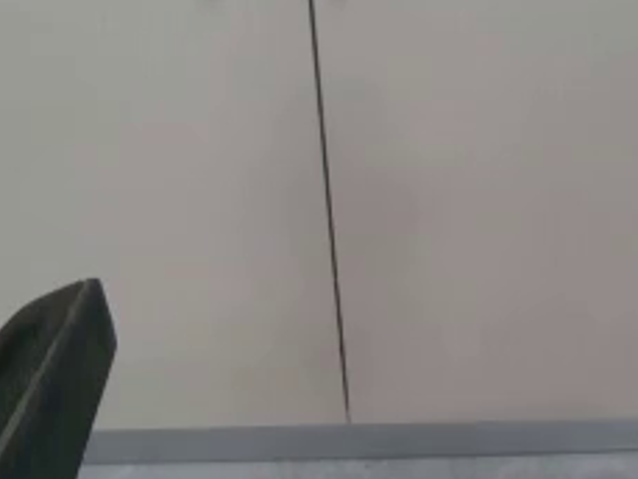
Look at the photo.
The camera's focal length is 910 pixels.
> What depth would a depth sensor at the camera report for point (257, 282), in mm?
approximately 751 mm
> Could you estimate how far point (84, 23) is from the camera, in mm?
approximately 613 mm
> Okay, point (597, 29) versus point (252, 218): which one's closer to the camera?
point (597, 29)
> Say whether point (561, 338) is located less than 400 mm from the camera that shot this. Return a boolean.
false
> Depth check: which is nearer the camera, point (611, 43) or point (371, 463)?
point (611, 43)
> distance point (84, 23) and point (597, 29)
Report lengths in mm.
approximately 337 mm
